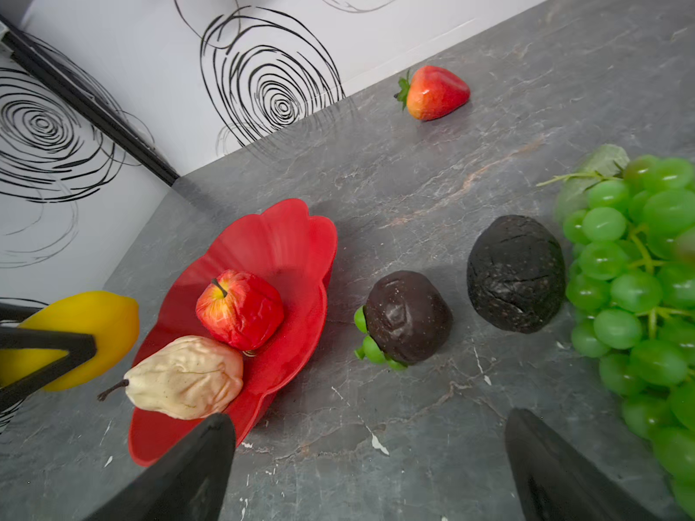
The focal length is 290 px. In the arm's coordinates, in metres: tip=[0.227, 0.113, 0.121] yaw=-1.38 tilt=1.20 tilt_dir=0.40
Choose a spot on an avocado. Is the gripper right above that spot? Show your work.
Avocado: pixel (515, 272)
Going straight down, the gripper lands at: (455, 465)
Gap right in the image ≈ 0.064 m
Gap up in the image ≈ 0.077 m
Image right, in the arm's axes = (cos(yaw), sin(yaw)) = (cos(-1.38), sin(-1.38)) = (0.190, -0.982)
Image up, in the arm's axes = (-sin(yaw), cos(yaw)) = (0.982, 0.190)
Move = gap right × image right + gap up × image up = 0.064 × (0.190, -0.982) + 0.077 × (0.982, 0.190) = (0.088, -0.048) m
Goal = tip + move = (0.227, 0.113) + (0.088, -0.048) = (0.315, 0.065) m
Length of the move = √(0.088² + (-0.048)²) = 0.100 m
Lined up (within 0.02 m)? 0.100 ≥ 0.02, so no
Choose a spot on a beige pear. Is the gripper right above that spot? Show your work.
Beige pear: pixel (187, 383)
Going straight down, the gripper lands at: (455, 465)
Gap right in the image ≈ -0.194 m
Gap up in the image ≈ 0.058 m
Image right, in the arm's axes = (cos(yaw), sin(yaw)) = (cos(-1.38), sin(-1.38)) = (0.190, -0.982)
Image up, in the arm's axes = (-sin(yaw), cos(yaw)) = (0.982, 0.190)
Move = gap right × image right + gap up × image up = -0.194 × (0.190, -0.982) + 0.058 × (0.982, 0.190) = (0.020, 0.202) m
Goal = tip + move = (0.227, 0.113) + (0.020, 0.202) = (0.247, 0.315) m
Length of the move = √(0.020² + 0.202²) = 0.203 m
Lined up (within 0.02 m)? 0.203 ≥ 0.02, so no
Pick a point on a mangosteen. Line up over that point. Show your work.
Mangosteen: pixel (405, 315)
Going straight down, the gripper lands at: (455, 465)
Gap right in the image ≈ -0.004 m
Gap up in the image ≈ 0.069 m
Image right, in the arm's axes = (cos(yaw), sin(yaw)) = (cos(-1.38), sin(-1.38)) = (0.190, -0.982)
Image up, in the arm's axes = (-sin(yaw), cos(yaw)) = (0.982, 0.190)
Move = gap right × image right + gap up × image up = -0.004 × (0.190, -0.982) + 0.069 × (0.982, 0.190) = (0.067, 0.017) m
Goal = tip + move = (0.227, 0.113) + (0.067, 0.017) = (0.294, 0.130) m
Length of the move = √(0.067² + 0.017²) = 0.069 m
Already lined up (within 0.02 m)? 0.069 ≥ 0.02, so no
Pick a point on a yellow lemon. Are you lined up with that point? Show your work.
Yellow lemon: pixel (100, 318)
Going straight down, the gripper lands at: (455, 465)
Gap right in the image ≈ -0.234 m
Gap up in the image ≈ 0.093 m
Image right, in the arm's axes = (cos(yaw), sin(yaw)) = (cos(-1.38), sin(-1.38)) = (0.190, -0.982)
Image up, in the arm's axes = (-sin(yaw), cos(yaw)) = (0.982, 0.190)
Move = gap right × image right + gap up × image up = -0.234 × (0.190, -0.982) + 0.093 × (0.982, 0.190) = (0.047, 0.247) m
Goal = tip + move = (0.227, 0.113) + (0.047, 0.247) = (0.274, 0.360) m
Length of the move = √(0.047² + 0.247²) = 0.251 m
Lined up (within 0.02 m)? 0.251 ≥ 0.02, so no
